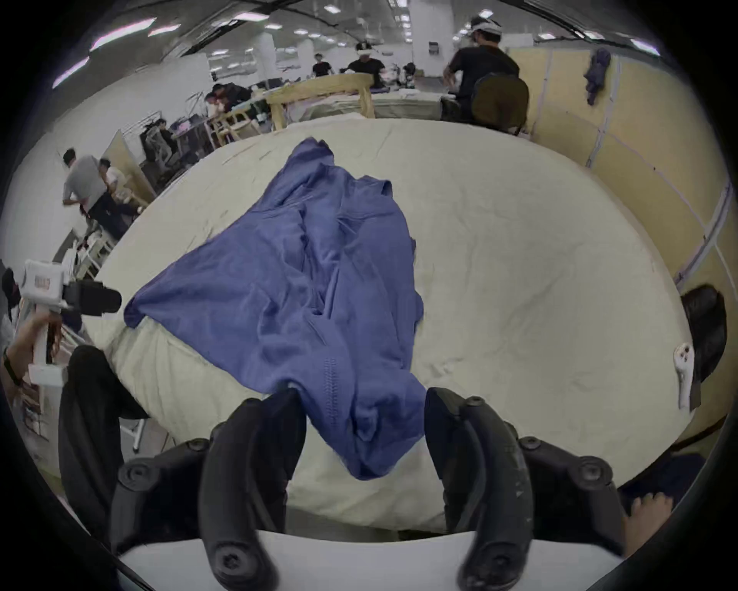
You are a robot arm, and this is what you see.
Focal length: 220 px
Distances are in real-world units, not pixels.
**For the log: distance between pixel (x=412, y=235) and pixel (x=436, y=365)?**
6.8in

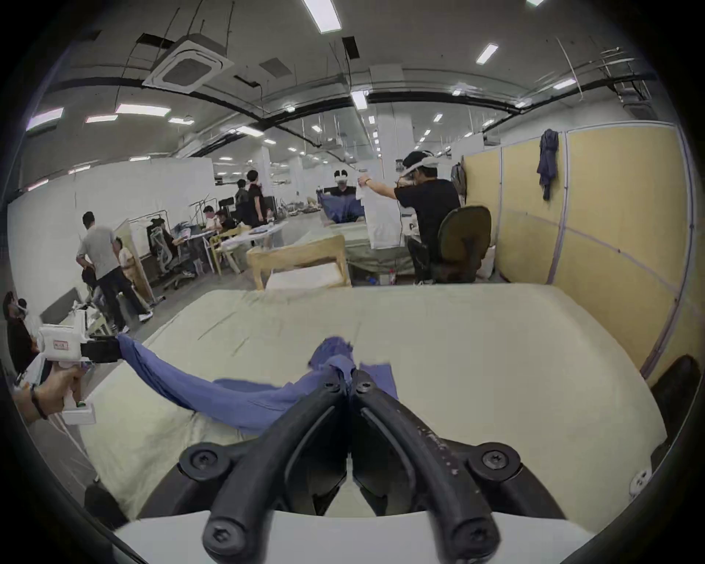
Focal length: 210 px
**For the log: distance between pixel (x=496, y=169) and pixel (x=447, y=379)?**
90.0in

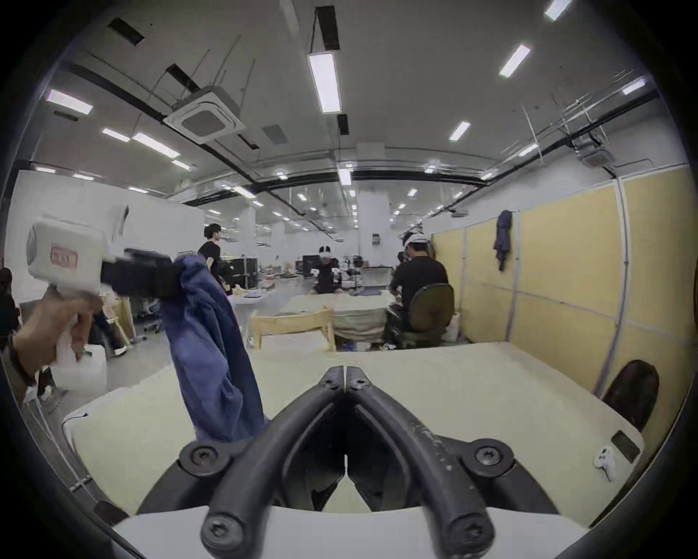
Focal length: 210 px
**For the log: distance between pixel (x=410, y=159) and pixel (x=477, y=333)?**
280.0in

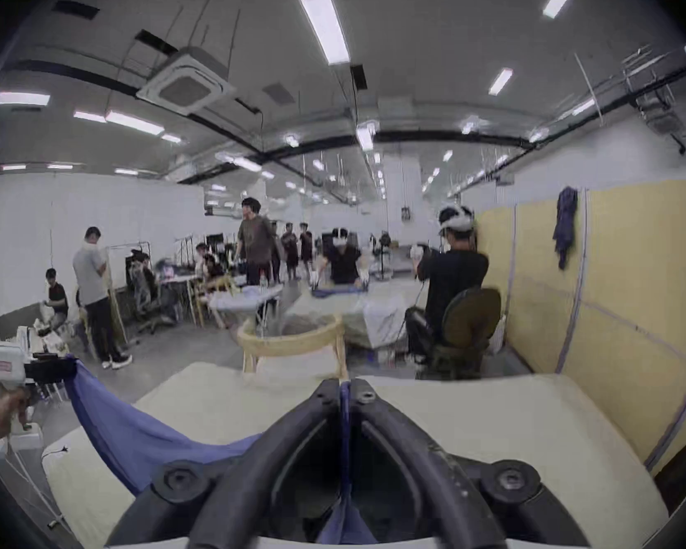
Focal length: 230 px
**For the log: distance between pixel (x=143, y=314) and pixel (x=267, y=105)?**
246.5in

